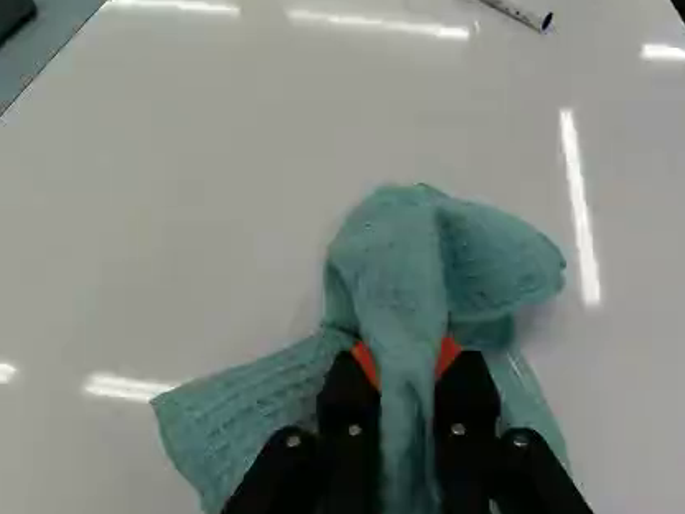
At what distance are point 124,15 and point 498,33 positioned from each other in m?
0.36

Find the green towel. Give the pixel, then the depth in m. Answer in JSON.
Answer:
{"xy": [392, 259], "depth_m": 0.160}

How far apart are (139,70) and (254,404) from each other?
32.5 centimetres

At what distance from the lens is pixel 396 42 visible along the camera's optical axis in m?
0.38

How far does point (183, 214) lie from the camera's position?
0.27 m

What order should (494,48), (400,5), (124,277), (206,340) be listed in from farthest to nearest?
(400,5)
(494,48)
(124,277)
(206,340)

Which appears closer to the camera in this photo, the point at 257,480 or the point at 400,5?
the point at 257,480

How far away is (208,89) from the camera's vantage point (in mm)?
345

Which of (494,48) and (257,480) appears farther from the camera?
(494,48)

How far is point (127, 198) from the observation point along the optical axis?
0.933ft

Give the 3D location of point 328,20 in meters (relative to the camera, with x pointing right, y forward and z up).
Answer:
(-0.012, 0.399, 0.230)

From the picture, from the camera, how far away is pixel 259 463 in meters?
0.12

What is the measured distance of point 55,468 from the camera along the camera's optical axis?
0.19m

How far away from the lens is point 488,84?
0.33 meters

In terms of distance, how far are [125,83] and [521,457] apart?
0.39m

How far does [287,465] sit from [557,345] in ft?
0.52

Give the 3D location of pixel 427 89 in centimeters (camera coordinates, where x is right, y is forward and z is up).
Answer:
(7.3, 33.3, 14.2)

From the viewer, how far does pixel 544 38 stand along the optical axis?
0.37 metres
